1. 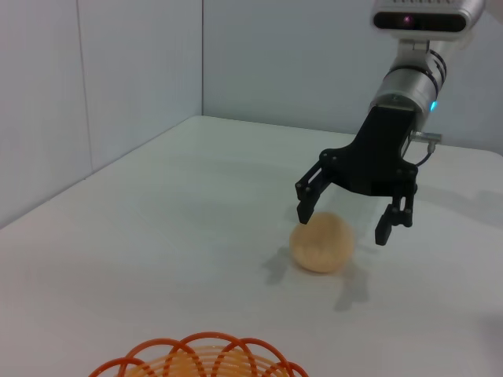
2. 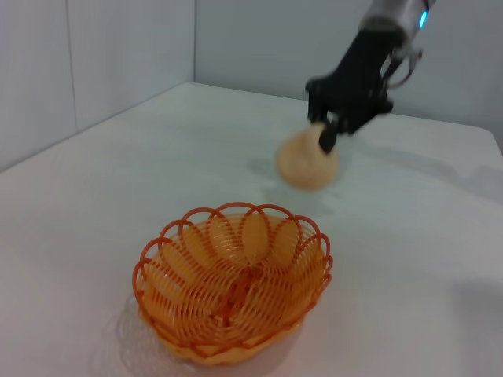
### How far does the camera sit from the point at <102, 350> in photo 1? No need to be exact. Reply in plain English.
I'd estimate 14 inches.

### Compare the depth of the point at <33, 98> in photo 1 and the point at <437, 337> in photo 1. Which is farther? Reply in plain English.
Farther: the point at <33, 98> in photo 1

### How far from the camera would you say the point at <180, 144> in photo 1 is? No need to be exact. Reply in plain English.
The depth is 31 inches.

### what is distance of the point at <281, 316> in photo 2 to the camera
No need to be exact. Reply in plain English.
Its depth is about 13 inches.

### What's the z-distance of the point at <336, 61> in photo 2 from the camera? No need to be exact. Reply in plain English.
It's about 34 inches away.

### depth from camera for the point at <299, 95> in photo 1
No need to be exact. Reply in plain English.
About 35 inches.

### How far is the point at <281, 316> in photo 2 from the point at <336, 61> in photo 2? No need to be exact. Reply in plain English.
25 inches

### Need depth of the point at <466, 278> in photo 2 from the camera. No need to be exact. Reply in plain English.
I'd estimate 16 inches.

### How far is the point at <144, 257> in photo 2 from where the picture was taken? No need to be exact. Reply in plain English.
It's 13 inches away.

